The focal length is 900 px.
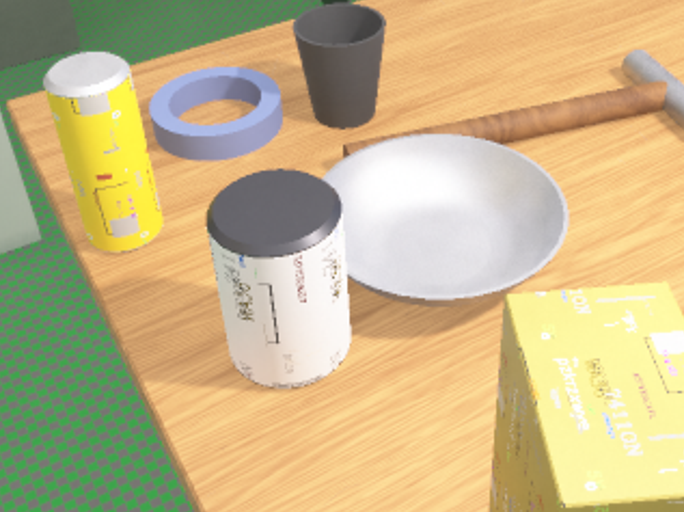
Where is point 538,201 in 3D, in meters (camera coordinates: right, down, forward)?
(0.135, -0.037, 0.611)

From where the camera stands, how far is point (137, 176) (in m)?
0.600

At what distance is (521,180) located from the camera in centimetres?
62.7

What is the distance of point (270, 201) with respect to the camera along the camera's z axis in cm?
49.1

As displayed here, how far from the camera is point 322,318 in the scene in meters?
0.506

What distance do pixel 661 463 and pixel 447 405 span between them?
0.236 metres

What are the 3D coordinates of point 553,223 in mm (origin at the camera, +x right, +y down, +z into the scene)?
(139, -21, 587)

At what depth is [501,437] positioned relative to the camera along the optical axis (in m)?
0.388

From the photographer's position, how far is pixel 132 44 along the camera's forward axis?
2.643 meters

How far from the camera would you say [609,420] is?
304mm

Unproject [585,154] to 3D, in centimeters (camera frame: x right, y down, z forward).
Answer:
(19.1, -7.9, 69.2)

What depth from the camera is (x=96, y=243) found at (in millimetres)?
630

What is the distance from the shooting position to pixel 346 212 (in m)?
0.626
